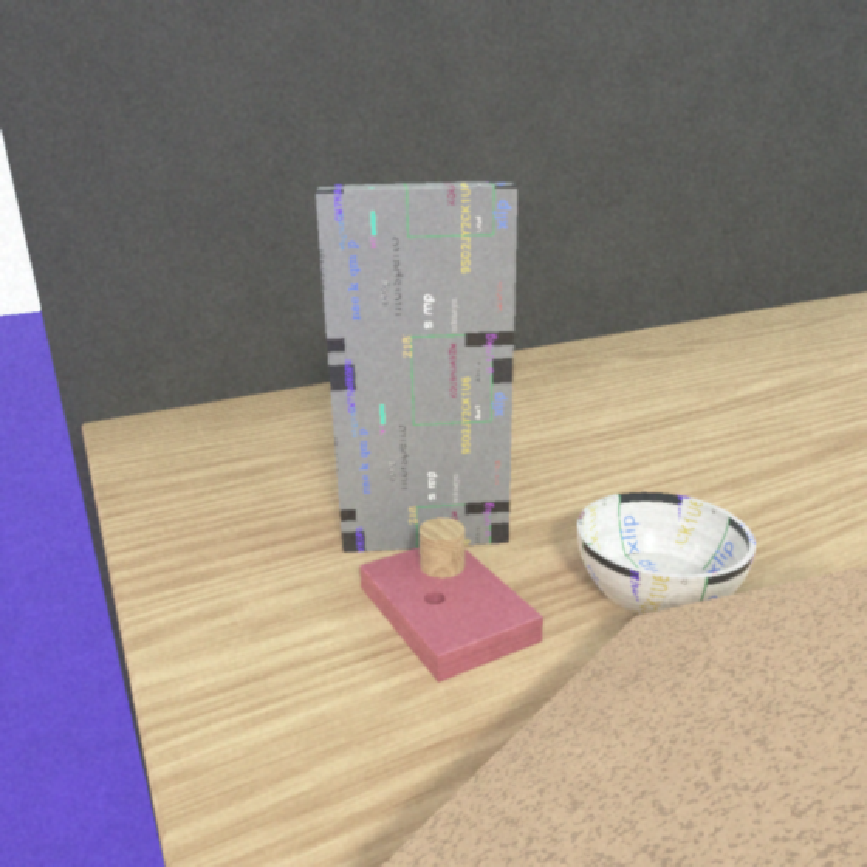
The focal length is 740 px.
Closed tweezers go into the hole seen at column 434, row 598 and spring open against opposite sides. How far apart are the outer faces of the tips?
approximately 0.9 centimeters
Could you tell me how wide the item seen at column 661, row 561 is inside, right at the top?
approximately 7.3 centimeters
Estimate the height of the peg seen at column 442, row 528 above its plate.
approximately 2.0 centimeters
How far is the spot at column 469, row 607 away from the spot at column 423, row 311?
approximately 13.3 centimeters
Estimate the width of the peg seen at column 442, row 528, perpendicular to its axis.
approximately 2.1 centimeters
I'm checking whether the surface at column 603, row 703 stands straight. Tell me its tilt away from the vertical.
approximately 54 deg
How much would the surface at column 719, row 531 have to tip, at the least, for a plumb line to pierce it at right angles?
approximately 77 deg
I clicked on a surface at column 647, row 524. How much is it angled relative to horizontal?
approximately 68 deg
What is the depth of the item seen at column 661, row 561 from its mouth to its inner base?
approximately 2.8 centimeters
